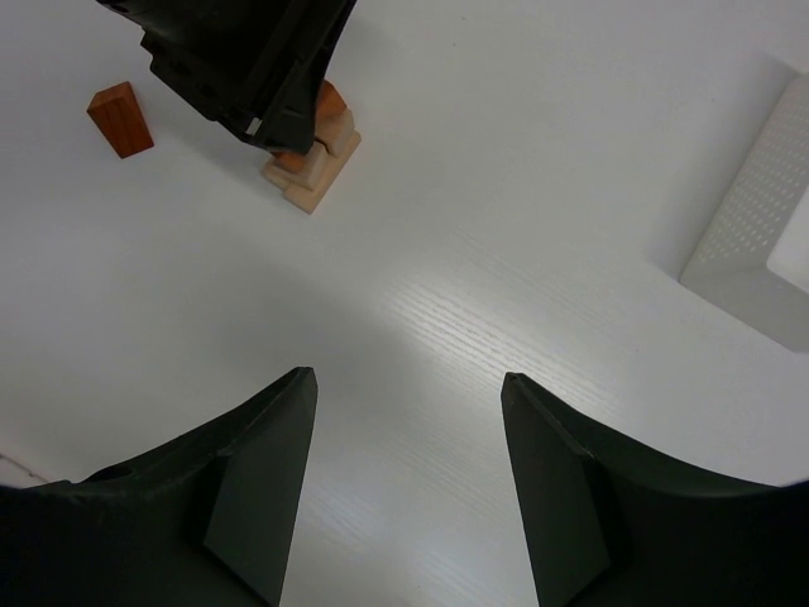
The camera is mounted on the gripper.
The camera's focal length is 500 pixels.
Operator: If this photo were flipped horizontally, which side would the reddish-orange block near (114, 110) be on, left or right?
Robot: right
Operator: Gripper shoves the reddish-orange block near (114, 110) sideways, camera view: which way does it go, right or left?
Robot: left
